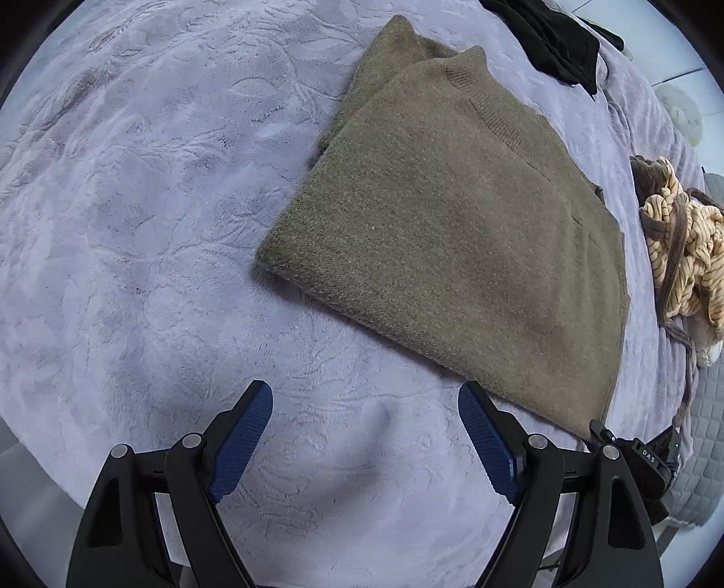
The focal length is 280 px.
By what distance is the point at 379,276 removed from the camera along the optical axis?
0.476ft

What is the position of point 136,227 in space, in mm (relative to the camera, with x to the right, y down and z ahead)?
(-126, -44, 112)

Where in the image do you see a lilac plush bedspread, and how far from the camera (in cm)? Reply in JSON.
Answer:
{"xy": [159, 225], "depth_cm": 11.8}

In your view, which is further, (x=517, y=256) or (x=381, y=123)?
(x=517, y=256)

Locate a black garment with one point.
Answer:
(556, 41)

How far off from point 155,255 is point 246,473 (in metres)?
0.130

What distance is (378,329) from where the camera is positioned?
150 mm

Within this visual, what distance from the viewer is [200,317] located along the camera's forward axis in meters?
0.126

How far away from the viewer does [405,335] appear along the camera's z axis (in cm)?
15.3

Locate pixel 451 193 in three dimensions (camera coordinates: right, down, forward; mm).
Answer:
(57, -73, 163)

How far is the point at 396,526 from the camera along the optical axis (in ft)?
0.492

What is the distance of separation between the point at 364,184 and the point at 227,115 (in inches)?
3.94

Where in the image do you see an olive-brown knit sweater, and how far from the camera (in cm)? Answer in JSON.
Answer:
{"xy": [457, 225], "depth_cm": 16.7}

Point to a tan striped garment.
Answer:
[688,255]

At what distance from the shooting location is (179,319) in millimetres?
122

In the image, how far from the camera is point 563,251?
21.1 cm

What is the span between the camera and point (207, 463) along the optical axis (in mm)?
61

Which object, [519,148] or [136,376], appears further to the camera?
[519,148]

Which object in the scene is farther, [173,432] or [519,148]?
[519,148]

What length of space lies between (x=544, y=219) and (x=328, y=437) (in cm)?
24.3

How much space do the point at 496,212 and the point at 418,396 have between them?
0.461ft
